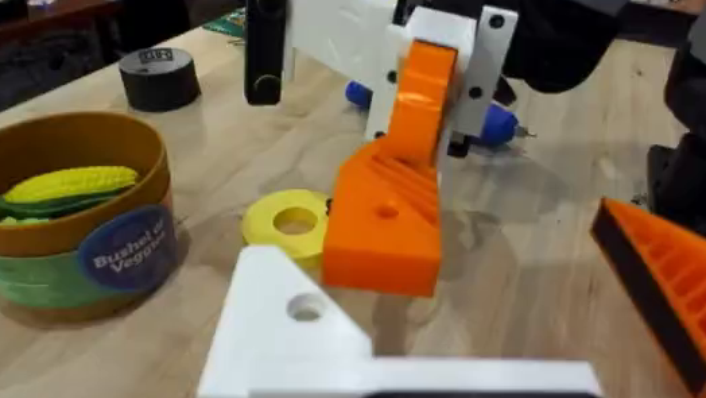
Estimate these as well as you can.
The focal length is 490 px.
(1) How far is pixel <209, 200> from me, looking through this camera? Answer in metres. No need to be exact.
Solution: 0.46 metres
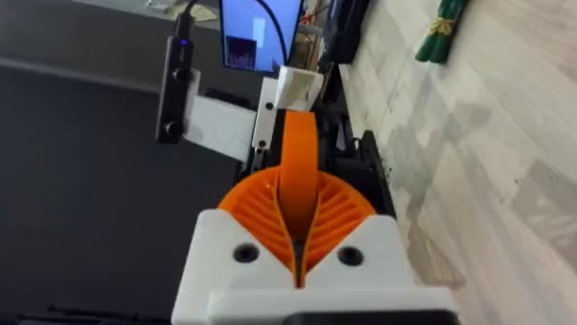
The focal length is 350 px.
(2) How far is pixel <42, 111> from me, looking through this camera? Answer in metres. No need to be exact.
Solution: 3.09 metres
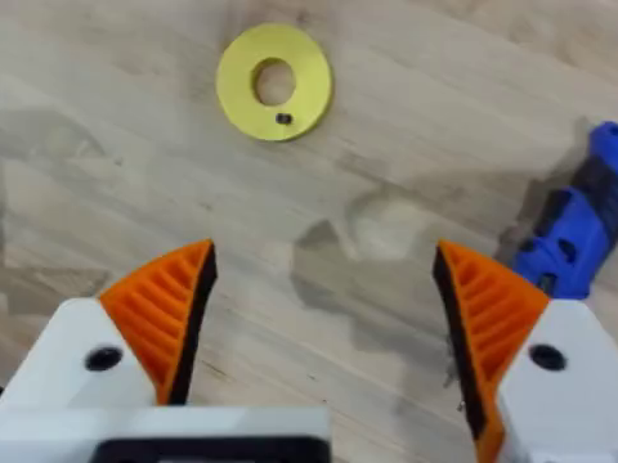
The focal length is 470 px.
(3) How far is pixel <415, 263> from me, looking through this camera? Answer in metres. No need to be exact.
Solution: 0.37 metres
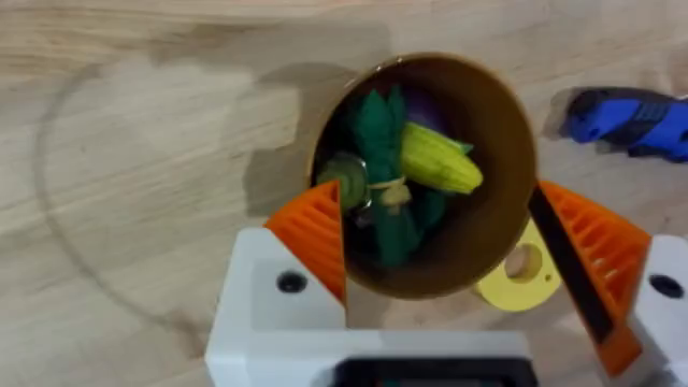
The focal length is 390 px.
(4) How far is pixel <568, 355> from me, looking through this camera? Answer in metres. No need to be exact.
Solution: 0.37 metres
